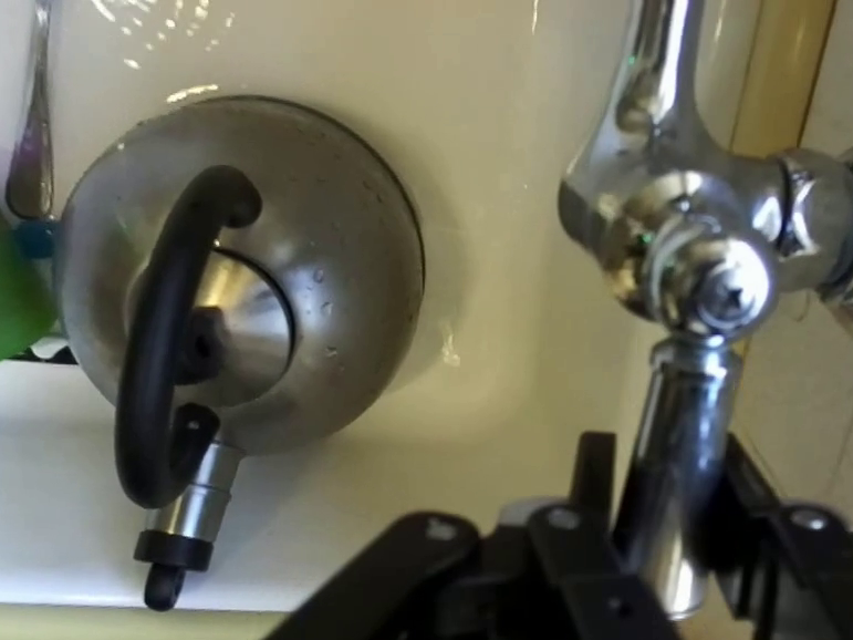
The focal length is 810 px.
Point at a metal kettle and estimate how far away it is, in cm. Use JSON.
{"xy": [237, 258], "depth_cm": 35.6}
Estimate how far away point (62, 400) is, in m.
0.511
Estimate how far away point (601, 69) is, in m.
0.439
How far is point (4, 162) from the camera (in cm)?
45.6
